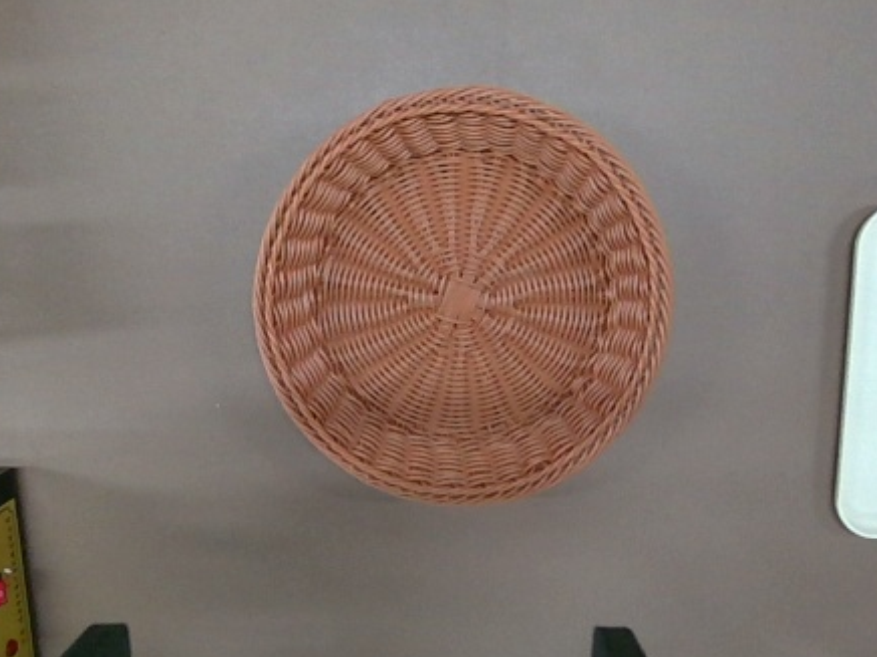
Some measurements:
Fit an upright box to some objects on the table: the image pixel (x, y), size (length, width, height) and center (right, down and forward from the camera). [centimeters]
- round wicker basket: [461, 294]; [28.4, 27.9, 5.8]; [1.6, -1.9, 57.4] cm

